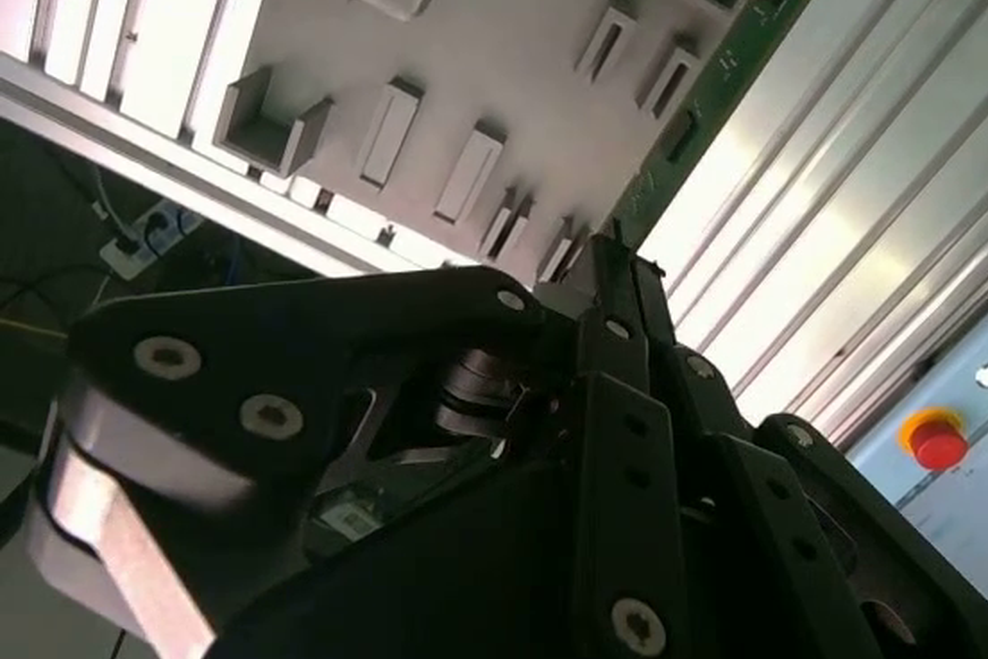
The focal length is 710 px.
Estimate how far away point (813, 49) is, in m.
0.352
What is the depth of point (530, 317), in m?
0.117
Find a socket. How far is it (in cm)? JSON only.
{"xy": [129, 265], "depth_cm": 133.2}
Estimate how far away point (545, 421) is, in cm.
11.2
